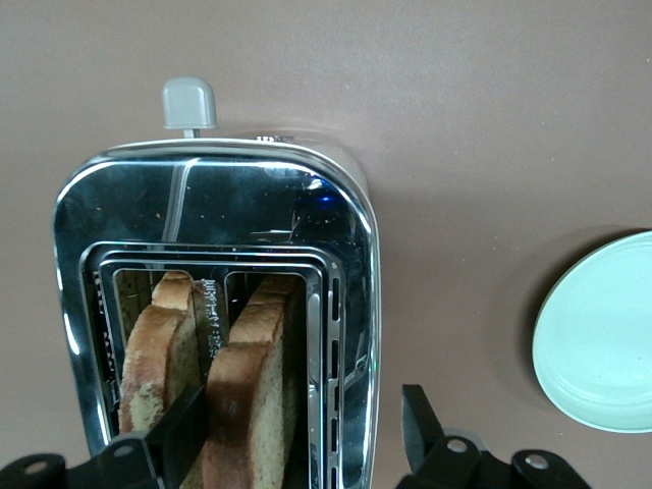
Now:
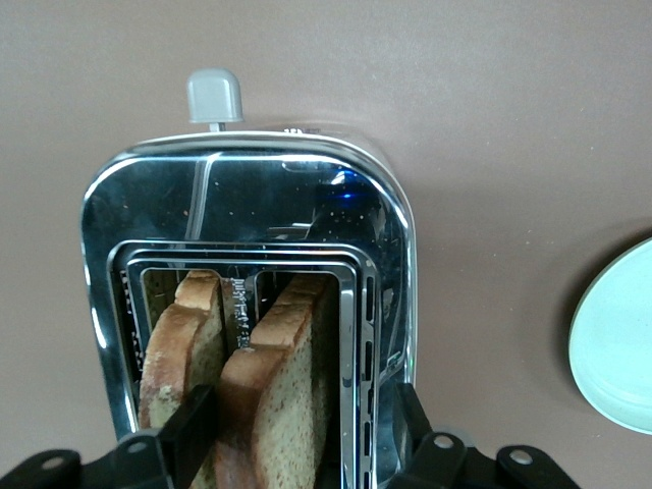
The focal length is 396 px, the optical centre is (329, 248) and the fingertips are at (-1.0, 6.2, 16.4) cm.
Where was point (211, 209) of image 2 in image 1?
[183, 212]
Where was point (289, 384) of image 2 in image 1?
[268, 379]
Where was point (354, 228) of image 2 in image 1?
[319, 232]
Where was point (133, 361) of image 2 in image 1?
[105, 361]
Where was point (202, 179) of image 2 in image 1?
[179, 184]
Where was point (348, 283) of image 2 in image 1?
[315, 284]
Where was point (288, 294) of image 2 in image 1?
[260, 295]
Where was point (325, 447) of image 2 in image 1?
[292, 446]
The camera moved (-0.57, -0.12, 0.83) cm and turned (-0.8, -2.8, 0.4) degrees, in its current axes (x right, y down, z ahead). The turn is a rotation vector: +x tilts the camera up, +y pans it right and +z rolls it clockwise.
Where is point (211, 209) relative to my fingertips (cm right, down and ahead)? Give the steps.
Match in image 1: (183, 212)
Lens distortion: small
Without the rotation = (183, 212) rotated by (0.8, 2.8, -0.4) degrees = (204, 208)
Disparity in x = 204 - 211 = -7 px, too small to triangulate
Estimated depth ~ 15.9 cm
Right of the camera = (x - centre x) * depth / focal length = (211 - 329) * 15.9 / 396 = -4.7 cm
Down from the camera = (y - centre y) * depth / focal length = (209 - 248) * 15.9 / 396 = -1.6 cm
Offset = (right, down, depth) - fingertips = (-4.7, -1.6, 15.9) - (-1.0, 6.2, 16.4) = (-3.7, -7.8, -0.5) cm
If I closed now, would that point be between the fingertips? no
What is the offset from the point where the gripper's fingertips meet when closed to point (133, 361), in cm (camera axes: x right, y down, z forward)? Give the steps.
Match in image 1: (105, 361)
Lens distortion: small
Without the rotation = (105, 361) rotated by (0.8, 2.8, -0.4) degrees = (131, 354)
Disparity in y = 354 - 361 = -7 px, too small to triangulate
Estimated depth ~ 19.1 cm
Right of the camera = (x - centre x) * depth / focal length = (133 - 329) * 19.1 / 396 = -9.5 cm
Down from the camera = (y - centre y) * depth / focal length = (361 - 248) * 19.1 / 396 = 5.5 cm
Offset = (right, down, depth) - fingertips = (-9.5, 5.5, 19.1) - (-1.0, 6.2, 16.4) = (-8.5, -0.7, 2.7) cm
If I closed now, would that point be between the fingertips? no
